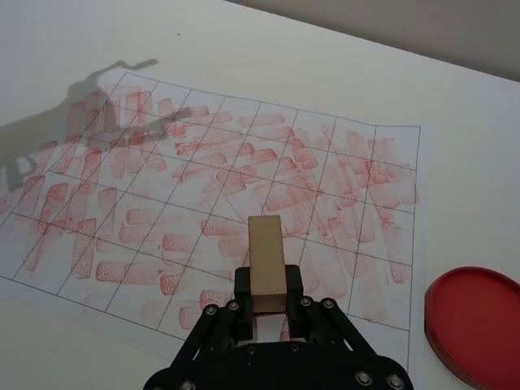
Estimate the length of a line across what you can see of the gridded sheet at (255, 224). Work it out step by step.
Actual span ≈ 27.7 cm
Edge pixels: (24, 181), (412, 254)
Apparent span = sqrt((412 - 24)^2 + (254 - 181)^2) = 395 px
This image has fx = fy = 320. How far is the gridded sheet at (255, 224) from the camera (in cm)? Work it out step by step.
Distance = focal length * actual span / apparent span = 320 * 27.7 / 395 = 22.4 cm
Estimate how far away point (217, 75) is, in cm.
29.8
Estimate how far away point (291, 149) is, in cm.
25.0
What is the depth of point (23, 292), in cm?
19.0
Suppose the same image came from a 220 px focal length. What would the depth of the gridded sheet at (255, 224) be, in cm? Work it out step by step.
Distance = focal length * actual span / apparent span = 220 * 27.7 / 395 = 15.4 cm
